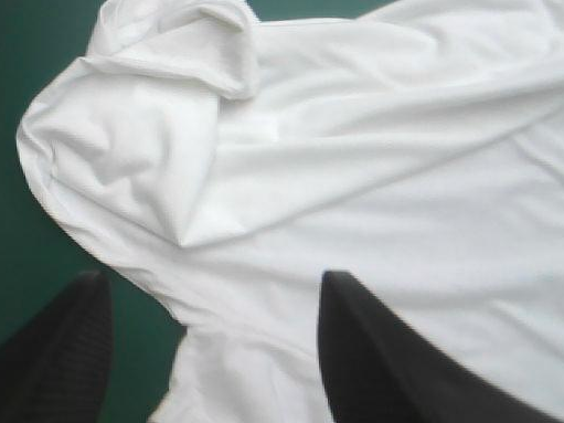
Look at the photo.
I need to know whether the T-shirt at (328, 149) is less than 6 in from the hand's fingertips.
no

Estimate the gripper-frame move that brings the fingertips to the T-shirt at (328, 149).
right: 3.1 in, down: 2.0 in and forward: 9.9 in

